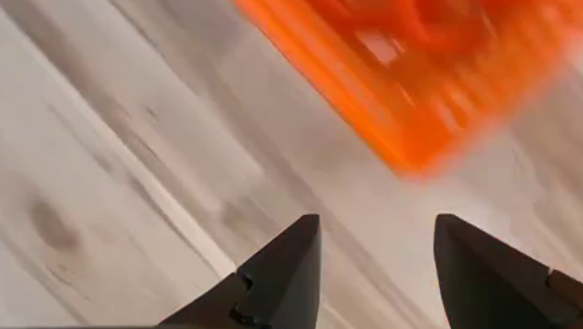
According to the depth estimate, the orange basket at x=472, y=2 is 5.9 in from the camera.
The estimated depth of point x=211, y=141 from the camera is 8.4 in.
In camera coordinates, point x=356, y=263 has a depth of 7.9 in.
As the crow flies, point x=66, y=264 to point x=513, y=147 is 9.1 in.
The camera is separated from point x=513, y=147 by 6.8 in.
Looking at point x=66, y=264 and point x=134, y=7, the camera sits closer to point x=134, y=7.
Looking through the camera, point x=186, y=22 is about 8.2 in away.
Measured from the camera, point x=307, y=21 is 6.5 in away.
